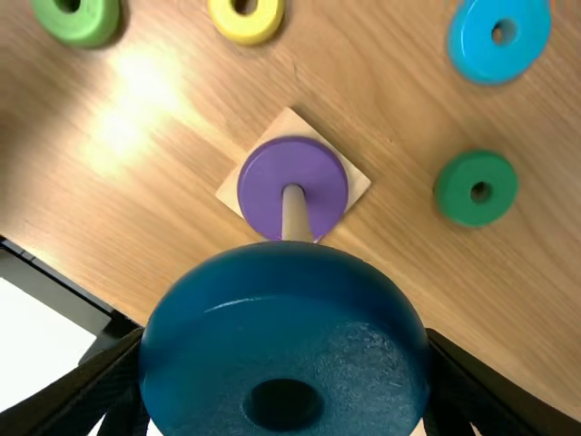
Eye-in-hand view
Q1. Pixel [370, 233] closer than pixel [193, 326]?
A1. nope

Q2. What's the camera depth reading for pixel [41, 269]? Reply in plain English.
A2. The distance between the lens and pixel [41, 269] is 13.5 inches.

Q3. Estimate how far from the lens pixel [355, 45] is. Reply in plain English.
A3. Pixel [355, 45] is at a depth of 9.7 inches.

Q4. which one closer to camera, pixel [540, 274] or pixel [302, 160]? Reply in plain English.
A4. Of the two, pixel [540, 274] and pixel [302, 160], the one nearest the camera is pixel [302, 160].

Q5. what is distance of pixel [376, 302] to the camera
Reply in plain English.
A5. The distance between the lens and pixel [376, 302] is 2.8 inches.

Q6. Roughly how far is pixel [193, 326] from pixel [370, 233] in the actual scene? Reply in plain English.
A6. A string stretched from pixel [193, 326] to pixel [370, 233] would measure 9.5 inches.

